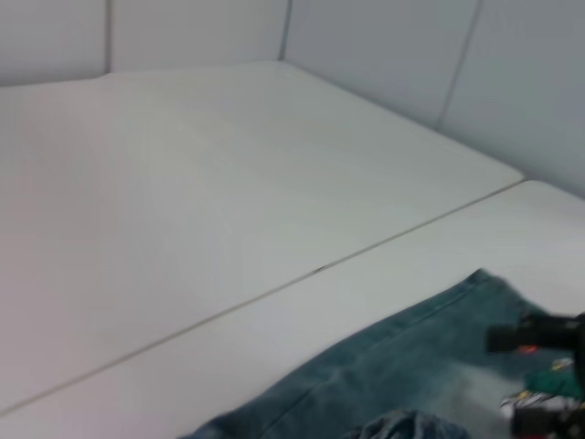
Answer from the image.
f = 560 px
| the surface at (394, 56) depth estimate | 102.2 cm |
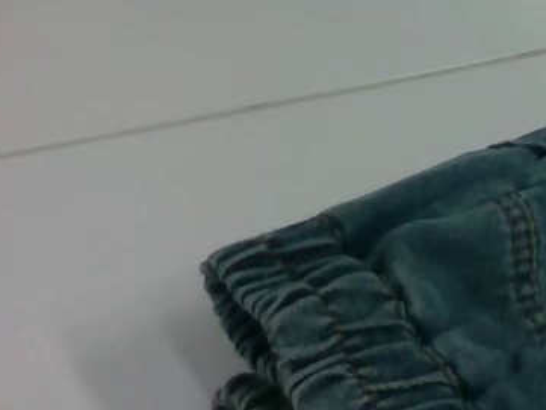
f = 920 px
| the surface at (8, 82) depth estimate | 40.4 cm |
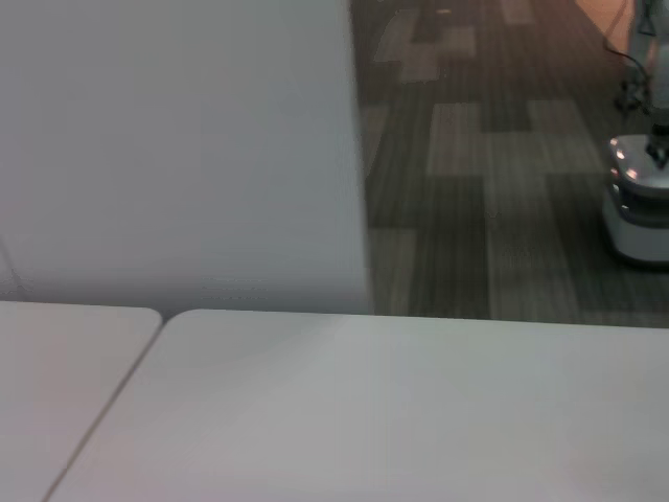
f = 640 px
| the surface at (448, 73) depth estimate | 363.9 cm |
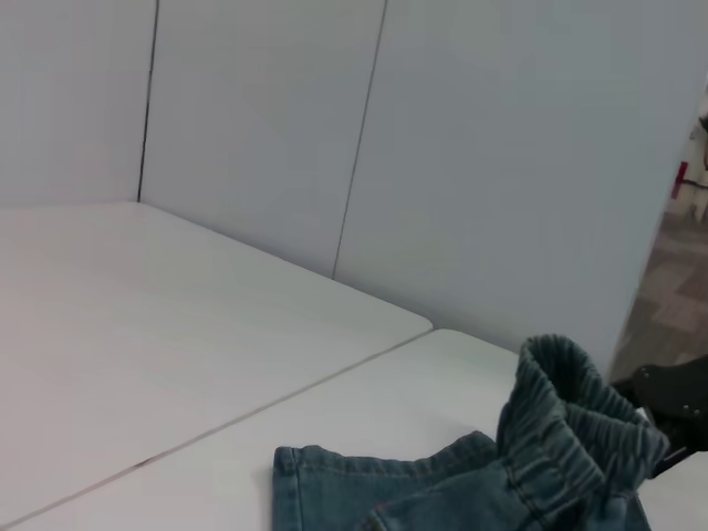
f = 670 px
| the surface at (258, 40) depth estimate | 97.4 cm |
